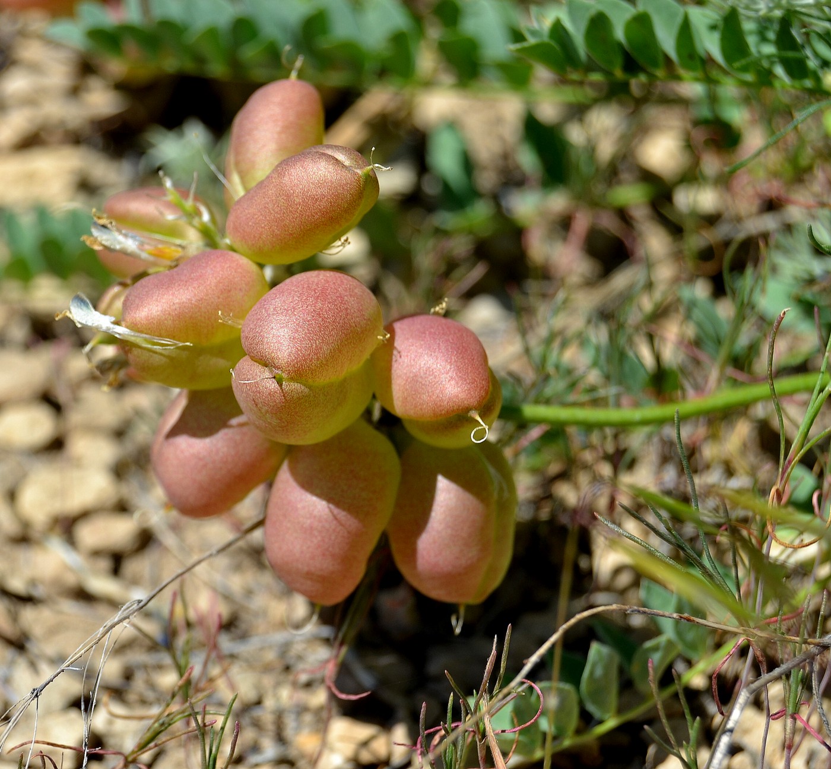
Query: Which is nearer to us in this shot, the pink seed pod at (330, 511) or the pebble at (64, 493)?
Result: The pink seed pod.
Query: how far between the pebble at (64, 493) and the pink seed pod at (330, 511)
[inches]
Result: 3.0 in.
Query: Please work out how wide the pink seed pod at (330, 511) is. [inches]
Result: 0.6 in.
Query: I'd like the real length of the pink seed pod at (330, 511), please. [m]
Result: 0.022 m.
